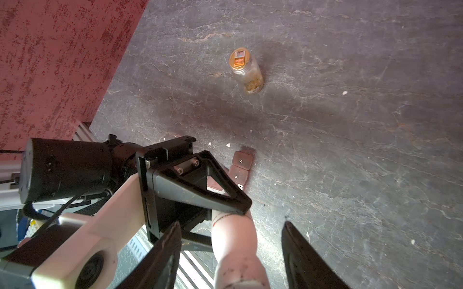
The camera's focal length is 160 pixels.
Lining up the fingers on the small amber bottle means moving them 3 cm right and 7 cm up.
For the fingertips to be even with the small amber bottle, the arm must advance 24 cm.
